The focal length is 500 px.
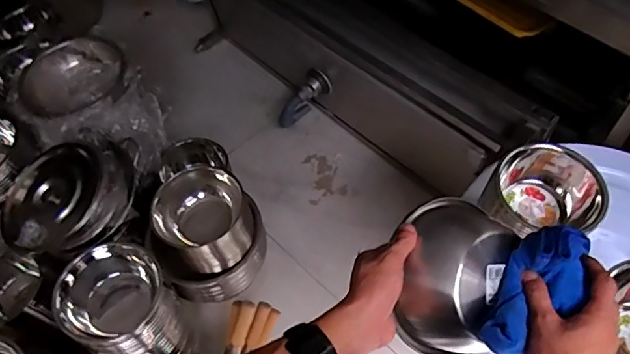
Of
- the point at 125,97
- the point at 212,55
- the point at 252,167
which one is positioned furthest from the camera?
the point at 212,55

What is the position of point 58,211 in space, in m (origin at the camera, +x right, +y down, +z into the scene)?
(-0.622, 0.084, 1.204)

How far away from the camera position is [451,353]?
0.556 meters

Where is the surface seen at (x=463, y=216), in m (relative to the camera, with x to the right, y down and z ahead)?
(0.175, 0.047, 0.587)

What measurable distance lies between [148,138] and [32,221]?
1.515 ft

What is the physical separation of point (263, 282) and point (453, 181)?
636 millimetres

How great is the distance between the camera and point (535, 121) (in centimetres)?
125.9

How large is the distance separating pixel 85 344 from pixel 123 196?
1.206 feet

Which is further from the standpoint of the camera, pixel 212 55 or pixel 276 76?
pixel 212 55

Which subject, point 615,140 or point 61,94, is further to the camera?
point 61,94

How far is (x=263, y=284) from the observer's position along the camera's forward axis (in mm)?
1514

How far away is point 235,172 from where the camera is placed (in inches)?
69.20

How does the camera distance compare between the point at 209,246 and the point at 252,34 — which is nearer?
the point at 209,246

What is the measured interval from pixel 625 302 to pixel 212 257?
38.93 inches

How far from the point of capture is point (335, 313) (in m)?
0.478

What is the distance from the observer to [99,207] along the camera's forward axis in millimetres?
1230

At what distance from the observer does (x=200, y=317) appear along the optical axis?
5.222ft

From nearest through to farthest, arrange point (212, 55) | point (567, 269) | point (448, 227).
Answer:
point (567, 269), point (448, 227), point (212, 55)

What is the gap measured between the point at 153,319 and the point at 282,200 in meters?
0.711

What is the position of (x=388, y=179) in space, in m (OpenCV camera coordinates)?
(0.261, 0.008, 1.756)

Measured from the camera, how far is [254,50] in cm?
207.4

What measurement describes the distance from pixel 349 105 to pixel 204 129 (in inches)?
27.50

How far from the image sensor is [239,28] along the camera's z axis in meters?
2.130
